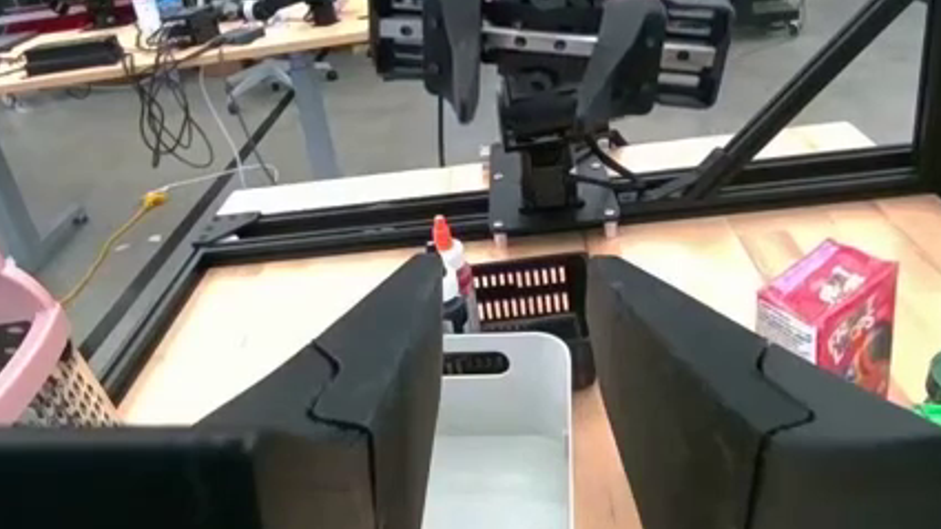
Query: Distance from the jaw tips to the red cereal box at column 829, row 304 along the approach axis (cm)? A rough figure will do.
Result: About 23 centimeters along the axis.
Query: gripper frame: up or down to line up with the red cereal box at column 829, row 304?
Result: Go down.
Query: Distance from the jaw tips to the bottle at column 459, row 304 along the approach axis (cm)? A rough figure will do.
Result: About 34 centimeters along the axis.
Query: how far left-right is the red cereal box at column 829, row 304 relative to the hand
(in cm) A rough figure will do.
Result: That's 19 centimeters to the right.
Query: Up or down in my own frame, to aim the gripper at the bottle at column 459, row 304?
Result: It's down.
